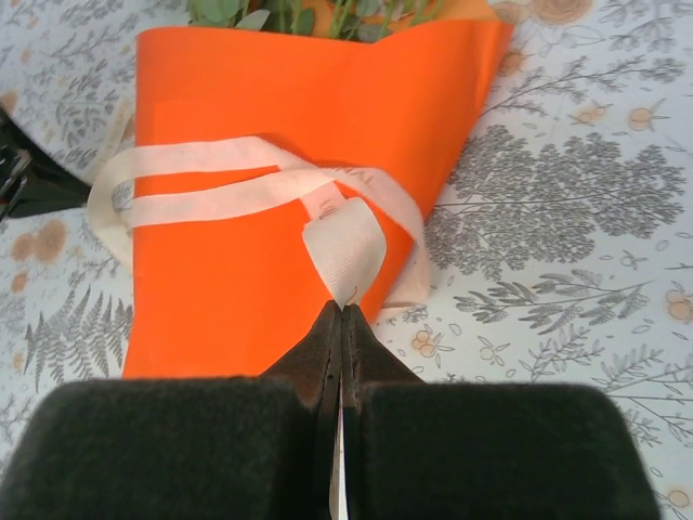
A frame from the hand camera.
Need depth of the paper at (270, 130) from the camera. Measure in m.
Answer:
0.317 meters
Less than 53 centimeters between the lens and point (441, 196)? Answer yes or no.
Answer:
Yes
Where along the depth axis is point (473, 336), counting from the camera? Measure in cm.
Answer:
27.1 centimeters
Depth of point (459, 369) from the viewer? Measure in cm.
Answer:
26.9 centimeters
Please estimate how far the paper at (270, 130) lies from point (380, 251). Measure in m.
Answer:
0.202 meters
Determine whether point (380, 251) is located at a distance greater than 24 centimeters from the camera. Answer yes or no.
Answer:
No
